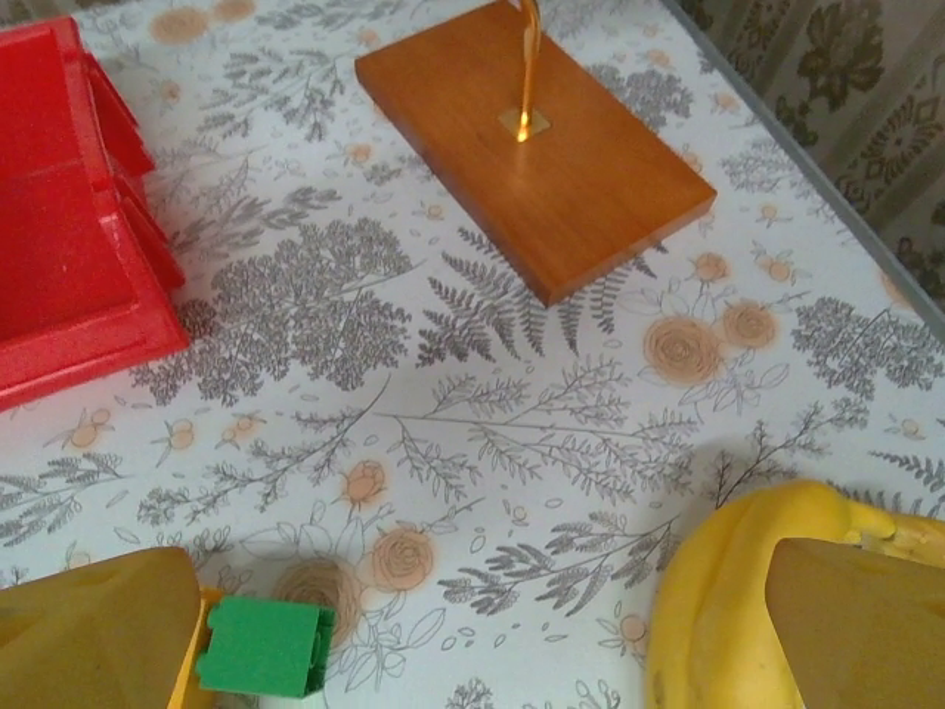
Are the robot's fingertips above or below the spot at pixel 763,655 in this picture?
The robot's fingertips appear above the spot at pixel 763,655 in the picture.
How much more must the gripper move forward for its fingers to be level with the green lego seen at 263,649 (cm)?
7.7 centimetres or so.
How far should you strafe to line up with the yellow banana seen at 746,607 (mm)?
It's 90 millimetres right.
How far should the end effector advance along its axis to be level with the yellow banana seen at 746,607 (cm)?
It's 6.8 centimetres.
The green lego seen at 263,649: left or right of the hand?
Left, as far as I can tell.
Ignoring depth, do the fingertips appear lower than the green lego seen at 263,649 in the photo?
No.
